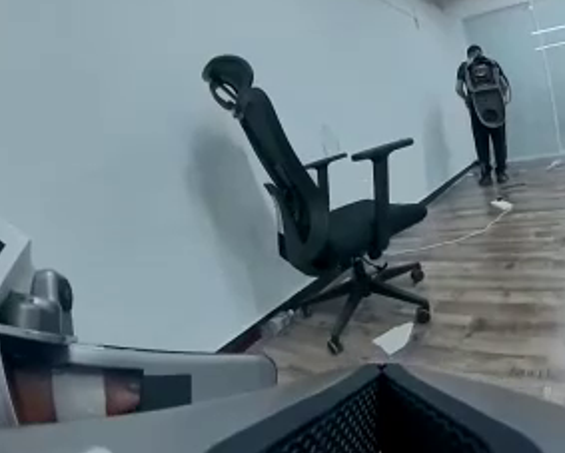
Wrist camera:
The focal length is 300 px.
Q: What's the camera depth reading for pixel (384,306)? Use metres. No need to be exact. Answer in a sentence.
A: Its depth is about 1.3 meters.
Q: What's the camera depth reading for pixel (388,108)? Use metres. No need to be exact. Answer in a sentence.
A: Its depth is about 2.4 meters.
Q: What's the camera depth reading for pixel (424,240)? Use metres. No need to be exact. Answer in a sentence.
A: Its depth is about 1.9 meters.
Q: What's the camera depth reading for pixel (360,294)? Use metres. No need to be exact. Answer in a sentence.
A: Its depth is about 1.3 meters.
